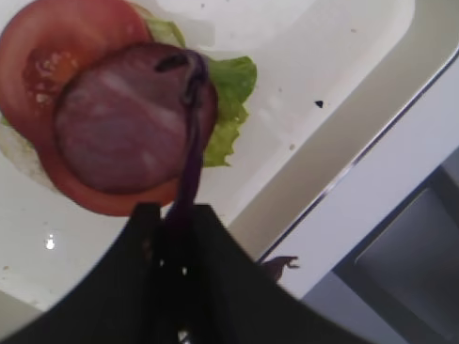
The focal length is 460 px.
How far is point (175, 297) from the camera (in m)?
0.122
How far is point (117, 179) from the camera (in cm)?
17.1
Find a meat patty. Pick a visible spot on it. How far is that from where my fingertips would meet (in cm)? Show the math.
Where the fingertips would meet: at (175, 237), depth ~ 12.1 cm
Meat patty: at (124, 127), depth ~ 16.4 cm
Ahead = object depth - fingertip depth = 16.4 - 12.1 = 4.3 cm
Right of the fingertips ~ -1.8 cm
Down from the fingertips ~ -2.9 cm
Straight-line distance = sqrt(ahead**2 + right**2 + down**2) = sqrt(4.3**2 + (-1.8)**2 + (-2.9)**2) = 5.5 cm
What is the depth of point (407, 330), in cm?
34.7
